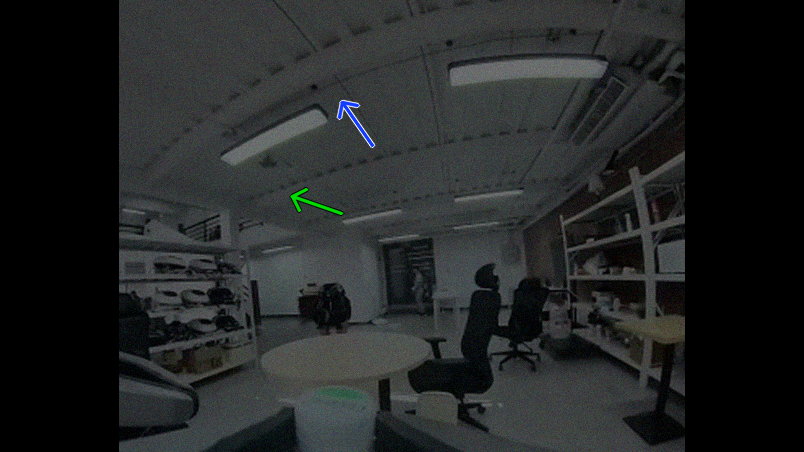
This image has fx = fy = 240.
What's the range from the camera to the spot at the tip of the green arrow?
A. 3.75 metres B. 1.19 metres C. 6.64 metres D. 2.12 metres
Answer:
A. 3.75 metres
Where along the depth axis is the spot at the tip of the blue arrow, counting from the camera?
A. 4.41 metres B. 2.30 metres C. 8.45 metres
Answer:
B. 2.30 metres
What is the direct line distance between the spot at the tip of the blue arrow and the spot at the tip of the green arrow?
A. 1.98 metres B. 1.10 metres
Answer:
A. 1.98 metres
